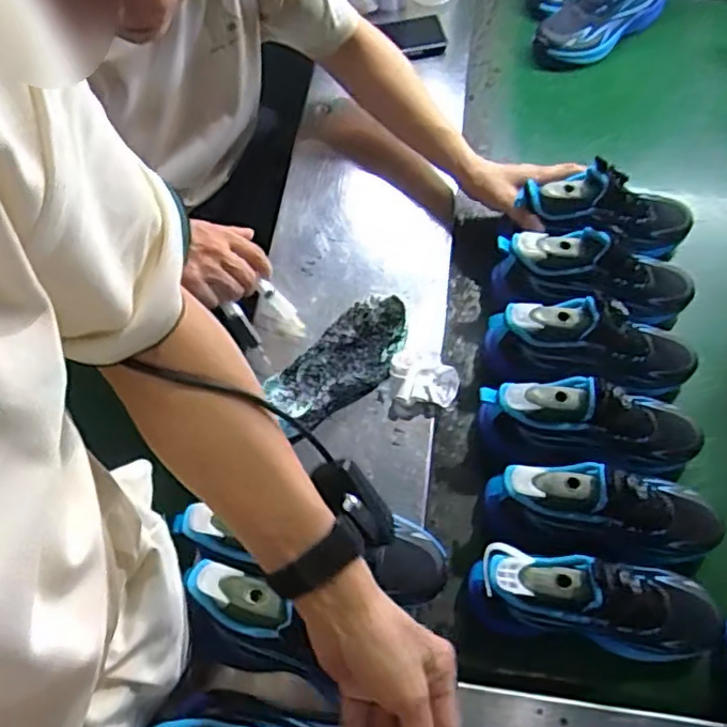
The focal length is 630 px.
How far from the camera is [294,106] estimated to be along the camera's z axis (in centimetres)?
98.4

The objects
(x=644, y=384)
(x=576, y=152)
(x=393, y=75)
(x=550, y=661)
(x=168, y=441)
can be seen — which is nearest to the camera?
(x=168, y=441)

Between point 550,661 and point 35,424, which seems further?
point 550,661

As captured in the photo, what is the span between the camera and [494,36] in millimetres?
1123

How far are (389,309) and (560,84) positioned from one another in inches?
24.71

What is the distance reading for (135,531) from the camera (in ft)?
1.378

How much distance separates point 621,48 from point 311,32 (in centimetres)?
62.3

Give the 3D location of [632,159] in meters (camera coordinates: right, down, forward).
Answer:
(0.423, -0.320, 0.987)

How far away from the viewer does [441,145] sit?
0.846 metres

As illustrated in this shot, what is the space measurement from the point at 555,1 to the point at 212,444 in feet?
3.768

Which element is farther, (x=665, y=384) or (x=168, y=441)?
(x=665, y=384)

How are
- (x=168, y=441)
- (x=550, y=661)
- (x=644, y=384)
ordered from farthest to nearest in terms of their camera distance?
(x=644, y=384) > (x=550, y=661) > (x=168, y=441)

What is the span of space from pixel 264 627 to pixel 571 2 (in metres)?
1.152

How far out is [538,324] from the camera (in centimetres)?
71.6

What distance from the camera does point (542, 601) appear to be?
58.9 centimetres

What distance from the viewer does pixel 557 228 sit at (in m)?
0.809

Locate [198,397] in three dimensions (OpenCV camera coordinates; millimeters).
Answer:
(-98, 20, 371)

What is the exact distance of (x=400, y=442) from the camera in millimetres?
726

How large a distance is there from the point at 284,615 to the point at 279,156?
79.2cm

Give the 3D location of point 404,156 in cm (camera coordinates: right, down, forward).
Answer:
(6.0, -30.2, 91.8)

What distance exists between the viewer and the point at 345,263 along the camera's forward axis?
0.831m

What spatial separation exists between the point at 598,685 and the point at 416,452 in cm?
31.0
